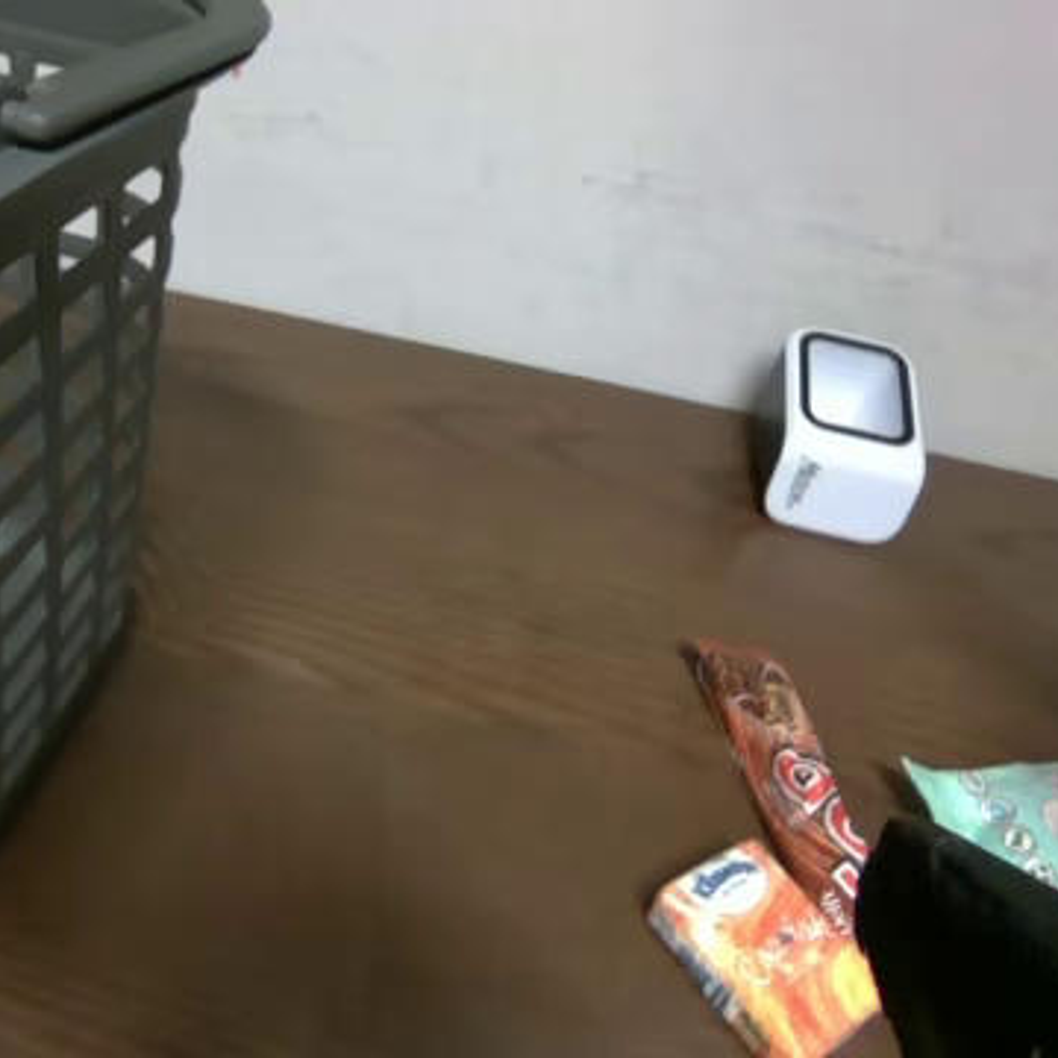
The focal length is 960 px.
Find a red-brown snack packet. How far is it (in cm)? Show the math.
Location: (750, 692)
Edge pixels: (754, 797), (826, 764)
Apparent size = sqrt((826 - 754)**2 + (797 - 764)**2) = 79 px
Physical size ~ 3.5 cm
Distance = focal length * physical size / apparent size = 960 * 3.5 / 79 = 42.5 cm
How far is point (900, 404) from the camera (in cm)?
58.4
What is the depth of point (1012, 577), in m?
0.592
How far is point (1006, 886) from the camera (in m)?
0.077
